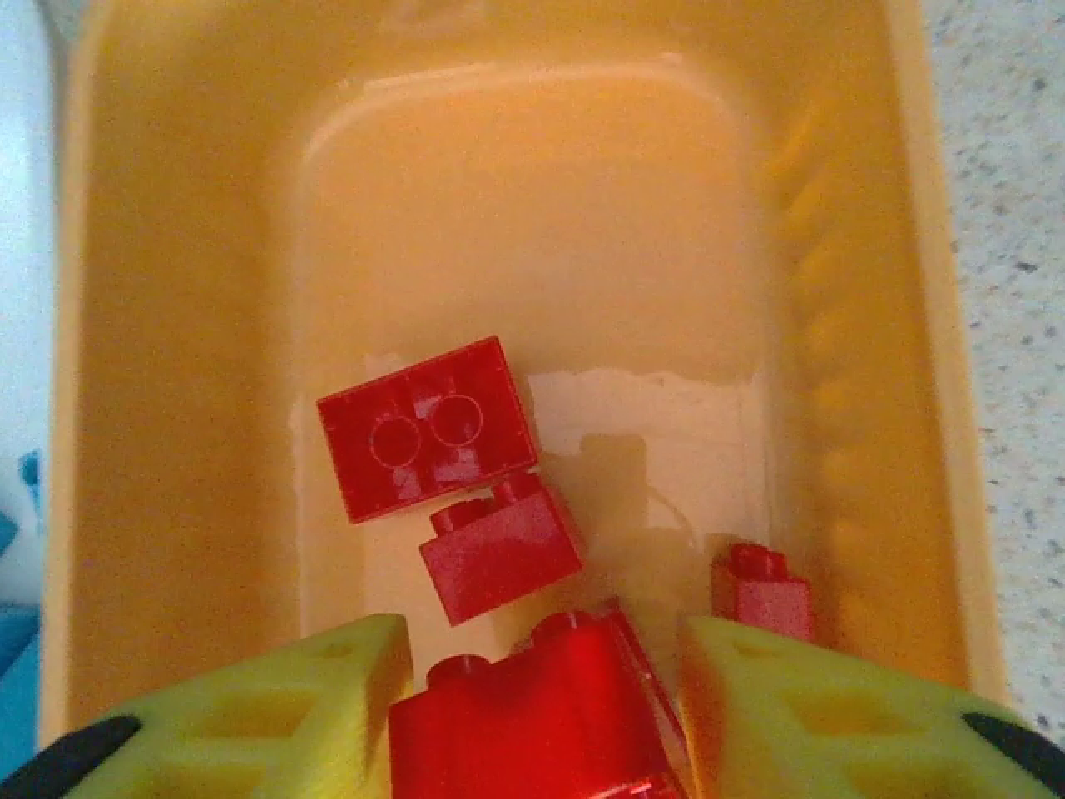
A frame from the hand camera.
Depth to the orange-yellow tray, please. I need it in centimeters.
13.0
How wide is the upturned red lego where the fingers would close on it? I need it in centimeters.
3.1
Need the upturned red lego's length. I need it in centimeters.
4.8
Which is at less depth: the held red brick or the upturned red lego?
held red brick
